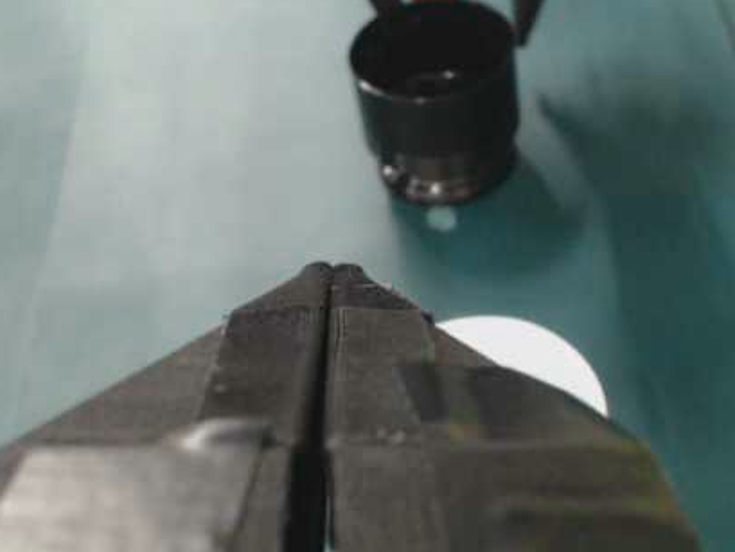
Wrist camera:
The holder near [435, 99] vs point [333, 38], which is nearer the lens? the holder near [435, 99]
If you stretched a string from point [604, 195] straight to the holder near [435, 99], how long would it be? roughly 9.3 cm
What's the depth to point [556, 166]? roughly 51.2 cm
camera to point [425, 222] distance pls roughly 50.1 cm
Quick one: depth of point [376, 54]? roughly 50.1 cm
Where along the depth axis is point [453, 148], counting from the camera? roughly 47.6 cm
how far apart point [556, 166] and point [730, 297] roughly 10.7 cm
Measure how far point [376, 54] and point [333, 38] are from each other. roughly 11.3 cm
